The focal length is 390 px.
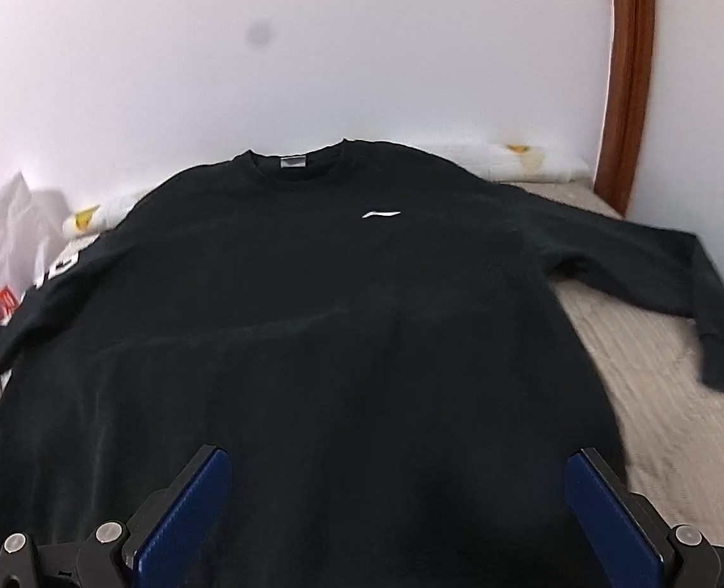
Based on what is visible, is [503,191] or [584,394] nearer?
[584,394]

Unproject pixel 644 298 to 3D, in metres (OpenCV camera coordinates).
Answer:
(0.274, -0.001, 0.313)

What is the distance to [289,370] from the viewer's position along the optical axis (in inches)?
10.30

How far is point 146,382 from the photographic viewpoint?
25.9 centimetres

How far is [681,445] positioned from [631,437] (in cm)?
4.5

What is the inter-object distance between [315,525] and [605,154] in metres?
0.742

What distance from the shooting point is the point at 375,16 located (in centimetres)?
49.2

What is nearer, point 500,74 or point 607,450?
point 607,450

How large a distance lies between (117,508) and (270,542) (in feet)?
0.335

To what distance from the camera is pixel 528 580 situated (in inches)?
5.49

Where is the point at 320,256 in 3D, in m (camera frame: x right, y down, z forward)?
(-0.040, -0.036, 0.378)

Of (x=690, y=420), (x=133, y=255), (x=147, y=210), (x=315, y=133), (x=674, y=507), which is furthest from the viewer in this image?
(x=315, y=133)

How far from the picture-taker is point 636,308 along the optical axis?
1.048ft

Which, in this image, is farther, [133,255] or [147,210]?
[147,210]

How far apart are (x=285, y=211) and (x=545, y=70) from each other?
494 millimetres

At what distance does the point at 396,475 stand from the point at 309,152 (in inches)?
21.21

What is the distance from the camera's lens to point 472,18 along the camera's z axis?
0.494 meters

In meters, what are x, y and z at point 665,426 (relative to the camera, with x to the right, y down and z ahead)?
(0.217, 0.092, 0.208)

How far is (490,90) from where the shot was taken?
565 millimetres

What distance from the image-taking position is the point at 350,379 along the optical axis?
0.828 ft

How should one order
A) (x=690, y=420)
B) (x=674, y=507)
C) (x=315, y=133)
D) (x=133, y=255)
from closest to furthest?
(x=674, y=507) < (x=690, y=420) < (x=133, y=255) < (x=315, y=133)

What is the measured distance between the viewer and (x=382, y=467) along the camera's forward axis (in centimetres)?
20.1

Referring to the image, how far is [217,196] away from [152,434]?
0.373 m
